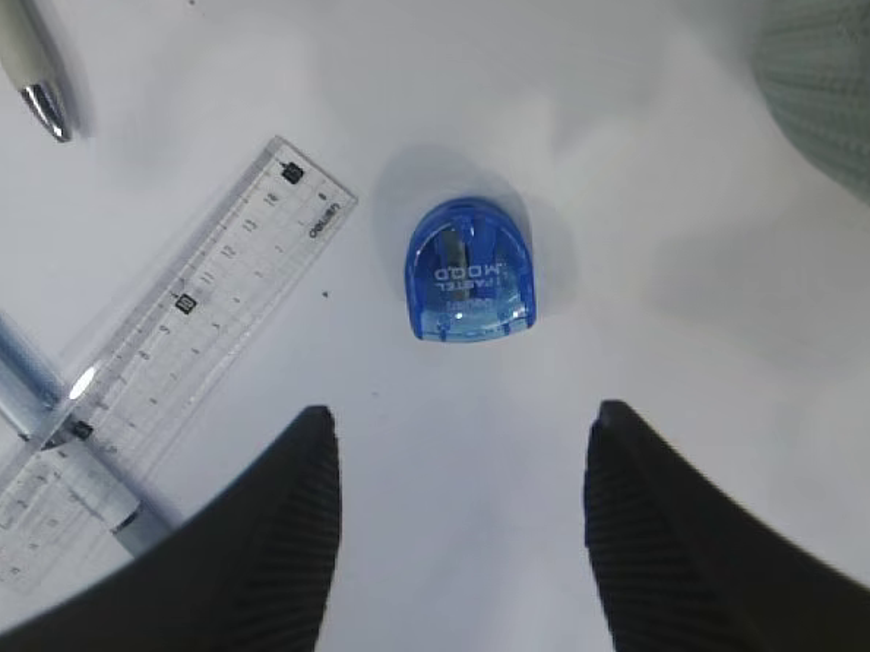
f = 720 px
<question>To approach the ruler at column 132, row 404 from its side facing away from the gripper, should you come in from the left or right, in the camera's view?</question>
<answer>Left</answer>
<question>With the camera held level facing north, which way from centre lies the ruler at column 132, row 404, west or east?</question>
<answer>West</answer>
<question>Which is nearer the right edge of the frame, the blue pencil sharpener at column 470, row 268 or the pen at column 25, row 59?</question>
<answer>The blue pencil sharpener</answer>
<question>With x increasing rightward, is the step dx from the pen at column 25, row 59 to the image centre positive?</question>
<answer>Yes</answer>
